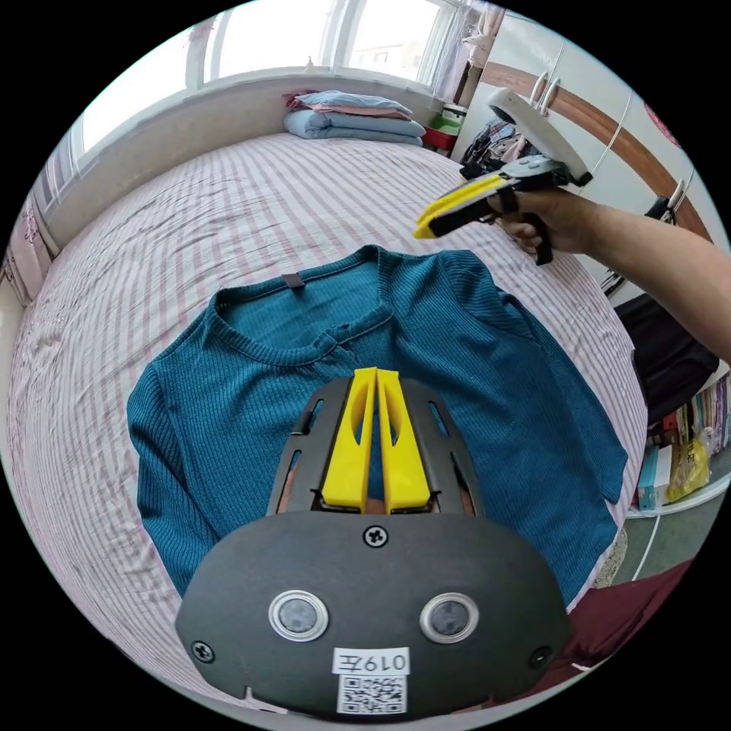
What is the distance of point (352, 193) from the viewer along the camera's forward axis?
0.475 m

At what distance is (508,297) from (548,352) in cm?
16.1

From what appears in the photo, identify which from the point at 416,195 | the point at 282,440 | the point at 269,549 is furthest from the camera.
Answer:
the point at 416,195

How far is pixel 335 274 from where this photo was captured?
0.337 metres

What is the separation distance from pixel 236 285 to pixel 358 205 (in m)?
0.363

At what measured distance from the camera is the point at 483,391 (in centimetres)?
29.3

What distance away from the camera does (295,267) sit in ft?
1.127

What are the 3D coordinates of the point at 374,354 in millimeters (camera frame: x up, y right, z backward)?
(23, 8, -284)

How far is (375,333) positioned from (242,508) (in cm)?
28.4

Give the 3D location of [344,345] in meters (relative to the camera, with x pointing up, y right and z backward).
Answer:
(0.035, -0.031, -0.280)

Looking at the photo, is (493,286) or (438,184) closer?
(493,286)

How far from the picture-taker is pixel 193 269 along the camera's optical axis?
1.040 feet

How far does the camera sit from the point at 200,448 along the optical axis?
0.219m

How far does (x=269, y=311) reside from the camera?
0.977ft

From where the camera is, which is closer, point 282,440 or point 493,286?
point 282,440

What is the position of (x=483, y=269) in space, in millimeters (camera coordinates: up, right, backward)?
(194, 219, -345)

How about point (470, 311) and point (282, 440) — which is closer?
point (282, 440)

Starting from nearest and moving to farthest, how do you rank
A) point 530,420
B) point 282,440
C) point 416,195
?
point 282,440
point 530,420
point 416,195

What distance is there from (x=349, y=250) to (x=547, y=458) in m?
0.522

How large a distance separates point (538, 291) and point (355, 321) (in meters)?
0.527

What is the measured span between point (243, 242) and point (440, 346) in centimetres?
43.8

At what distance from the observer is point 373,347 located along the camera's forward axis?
286 millimetres

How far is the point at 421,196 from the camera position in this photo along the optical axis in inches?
20.93
